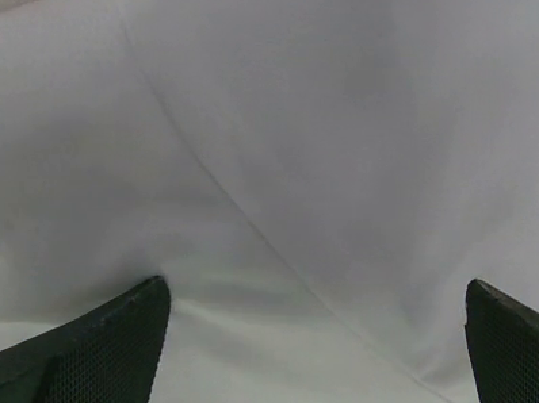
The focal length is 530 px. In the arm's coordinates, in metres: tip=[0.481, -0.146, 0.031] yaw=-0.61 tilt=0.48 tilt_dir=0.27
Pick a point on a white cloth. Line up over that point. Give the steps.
White cloth: pixel (322, 110)
Where the gripper would land: (297, 264)
Gap right in the picture ≈ 0.008 m
Gap up in the picture ≈ 0.048 m
Picture right, in the arm's axes = (cos(yaw), sin(yaw)) = (cos(-0.61), sin(-0.61)) = (0.820, -0.573)
Picture up, in the arm's axes = (-sin(yaw), cos(yaw)) = (0.573, 0.820)
Move = gap right × picture right + gap up × picture up = 0.008 × (0.820, -0.573) + 0.048 × (0.573, 0.820) = (0.034, 0.035) m
Goal = tip + move = (0.481, -0.146) + (0.034, 0.035) = (0.515, -0.111) m
Distance to move = √(0.034² + 0.035²) = 0.049 m
Lined up to begin with (within 0.02 m)? 0.049 ≥ 0.02, so no
